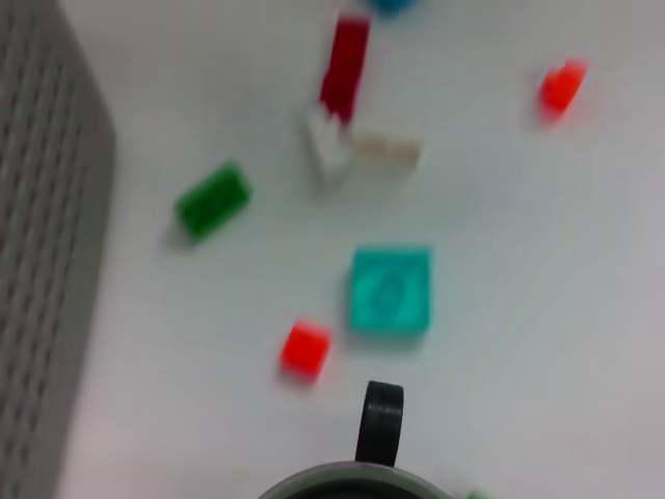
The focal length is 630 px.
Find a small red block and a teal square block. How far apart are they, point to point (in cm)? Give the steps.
Small red block: pixel (307, 348), depth ≈ 25.8 cm
Teal square block: pixel (390, 292), depth ≈ 26.4 cm
Offset in the image plane ≈ 4.1 cm
Depth offset = 26.4 - 25.8 = 0.6 cm
Distance = √(offset in the image plane² + depth offset²) = √(4.1² + 0.6²) = 4.1 cm
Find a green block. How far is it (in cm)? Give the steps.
Location: (213, 201)
Opposite edges: (180, 226), (246, 178)
Size in pixels = √((246 - 180)² + (226 - 178)²) = 82 px
Real size ≈ 3.7 cm
Distance = focal length · real size / size in pixels = 630 · 3.7 / 82 = 28.4 cm
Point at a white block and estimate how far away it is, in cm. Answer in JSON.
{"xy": [358, 155], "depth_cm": 29.5}
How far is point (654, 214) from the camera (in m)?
0.27
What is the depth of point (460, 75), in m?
0.30
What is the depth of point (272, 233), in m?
0.28
